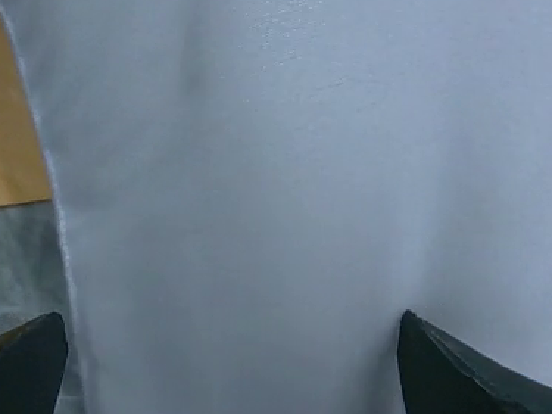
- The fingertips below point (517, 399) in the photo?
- No.
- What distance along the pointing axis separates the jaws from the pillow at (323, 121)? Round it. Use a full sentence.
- Depth-wise, along the approach, the pillow at (323, 121) lies in front of the fingers by 3 cm.
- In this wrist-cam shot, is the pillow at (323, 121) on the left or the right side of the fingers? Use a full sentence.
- Aligning the TCP with the pillow at (323, 121) requires a shift to the right.
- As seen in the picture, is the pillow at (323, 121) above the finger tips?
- Yes.
